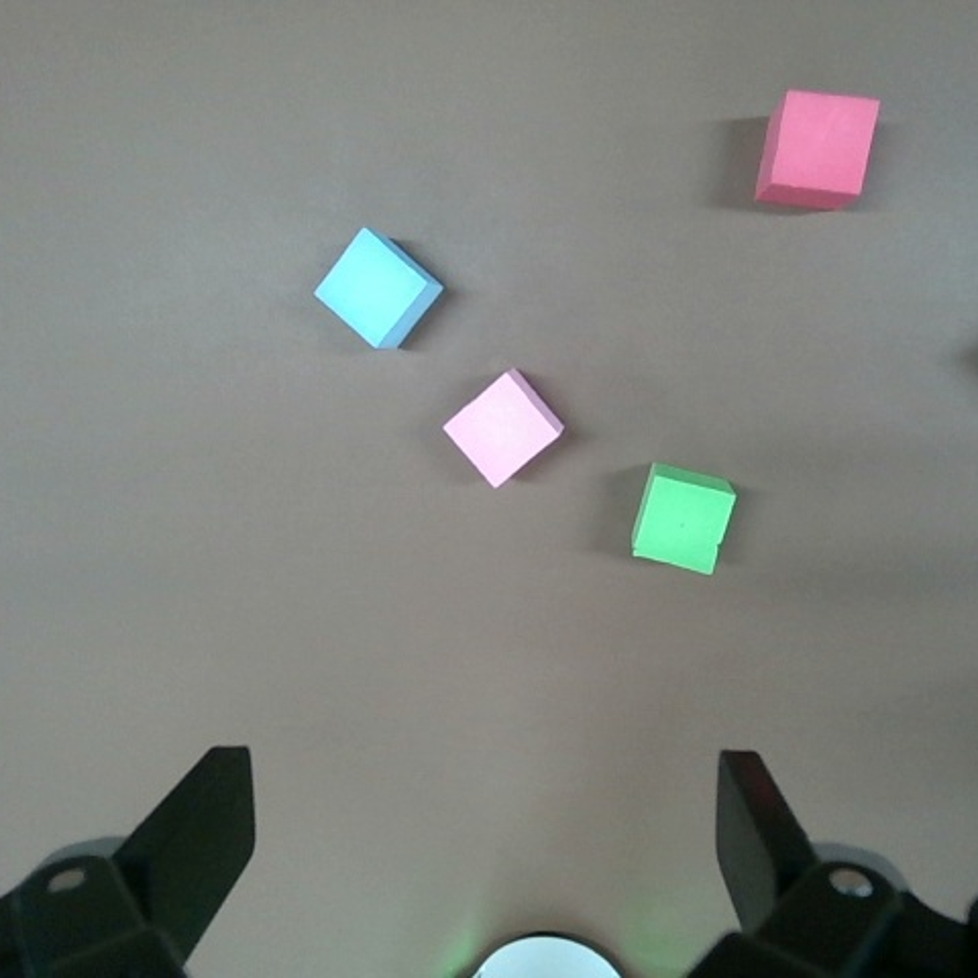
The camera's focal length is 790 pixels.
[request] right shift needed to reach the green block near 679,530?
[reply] yes
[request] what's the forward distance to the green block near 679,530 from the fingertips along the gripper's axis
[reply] 408 mm
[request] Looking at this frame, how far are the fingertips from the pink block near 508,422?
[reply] 420 mm
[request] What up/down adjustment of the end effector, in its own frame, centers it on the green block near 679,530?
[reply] 3 mm up
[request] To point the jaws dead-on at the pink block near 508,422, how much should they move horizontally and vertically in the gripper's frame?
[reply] 9 mm left, 80 mm up
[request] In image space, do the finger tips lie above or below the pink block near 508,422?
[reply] below
